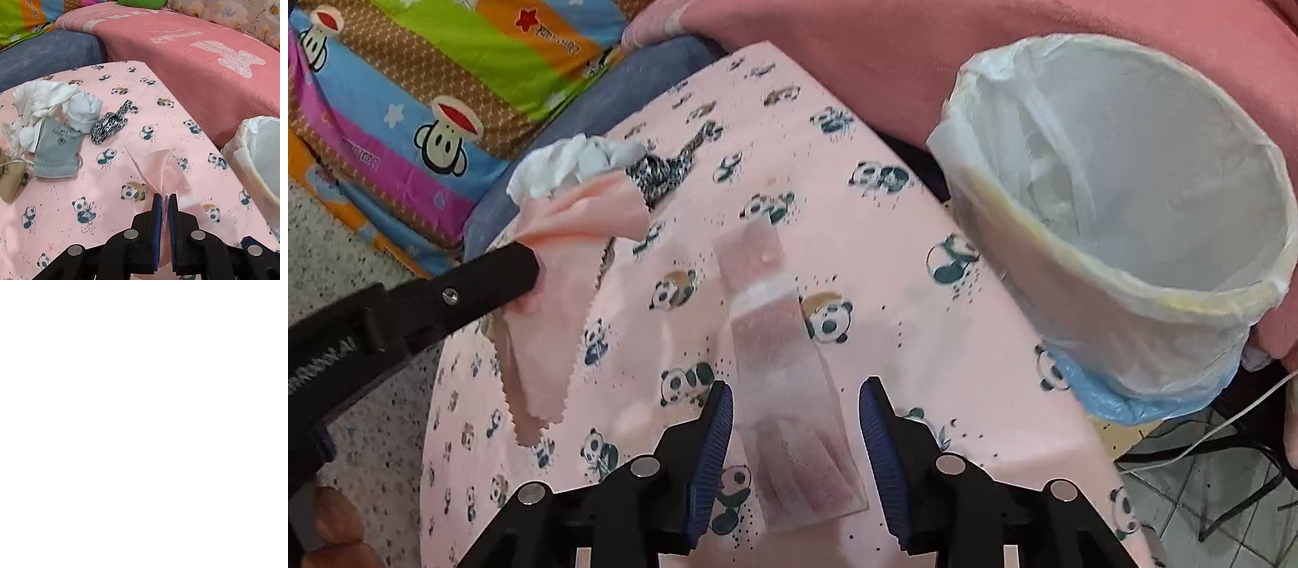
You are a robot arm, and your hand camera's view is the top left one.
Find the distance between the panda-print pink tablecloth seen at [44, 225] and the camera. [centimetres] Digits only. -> 19.5
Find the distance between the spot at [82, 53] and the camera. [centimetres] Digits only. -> 66.5
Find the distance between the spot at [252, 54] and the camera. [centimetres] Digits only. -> 55.0
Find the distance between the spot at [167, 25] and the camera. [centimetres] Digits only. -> 66.8
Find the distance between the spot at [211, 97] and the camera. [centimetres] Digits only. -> 46.1
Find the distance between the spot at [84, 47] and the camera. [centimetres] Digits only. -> 66.4
